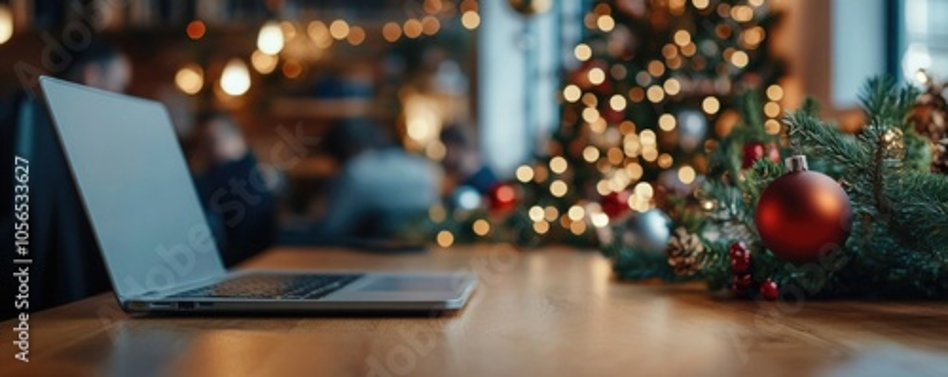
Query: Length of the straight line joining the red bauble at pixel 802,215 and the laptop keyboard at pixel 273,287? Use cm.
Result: Looks like 40.1 cm.
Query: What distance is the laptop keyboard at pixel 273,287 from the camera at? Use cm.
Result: Around 125.3 cm.
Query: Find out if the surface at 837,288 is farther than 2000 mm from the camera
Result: Nope
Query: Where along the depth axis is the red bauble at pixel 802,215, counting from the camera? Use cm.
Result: 113.2 cm or so.
